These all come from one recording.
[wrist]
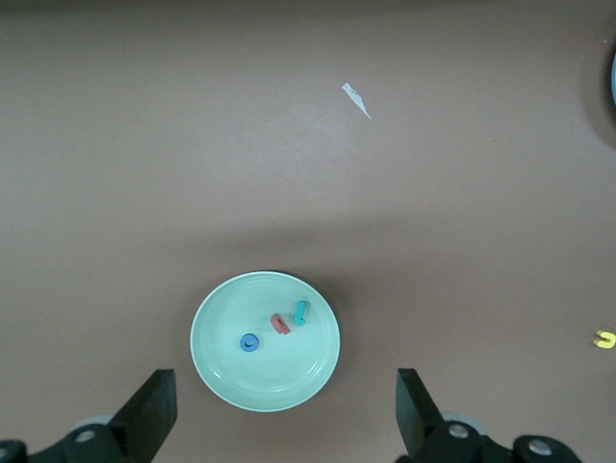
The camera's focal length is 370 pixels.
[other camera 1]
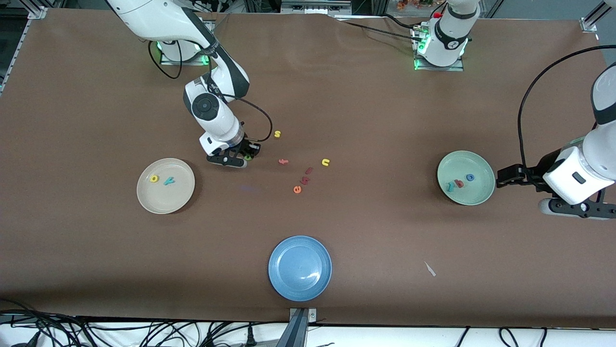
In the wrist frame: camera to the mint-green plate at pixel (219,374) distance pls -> ~51.1 cm
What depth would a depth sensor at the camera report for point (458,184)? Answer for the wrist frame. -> ~49.4 cm
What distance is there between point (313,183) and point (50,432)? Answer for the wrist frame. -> ~51.8 cm
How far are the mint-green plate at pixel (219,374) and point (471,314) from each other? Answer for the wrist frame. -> ~36.1 cm
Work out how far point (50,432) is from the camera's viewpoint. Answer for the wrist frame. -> ~53.3 cm
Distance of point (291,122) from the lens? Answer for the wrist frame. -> ~47.6 cm
